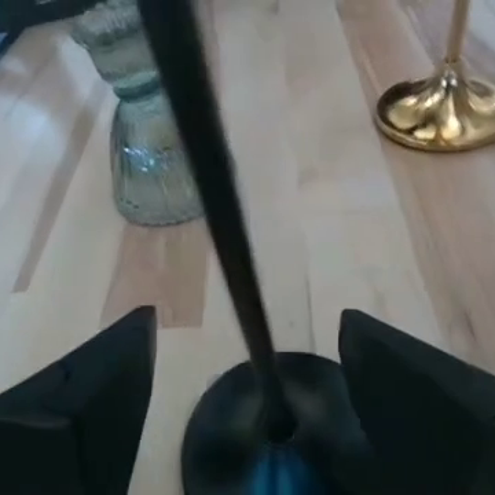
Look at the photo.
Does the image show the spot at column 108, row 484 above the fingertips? No.
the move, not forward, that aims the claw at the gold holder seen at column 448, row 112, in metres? 0.108 m right and 0.042 m up, then it's aligned.
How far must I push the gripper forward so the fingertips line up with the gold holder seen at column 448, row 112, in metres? 0.133 m forward.
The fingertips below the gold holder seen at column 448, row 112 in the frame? Yes.
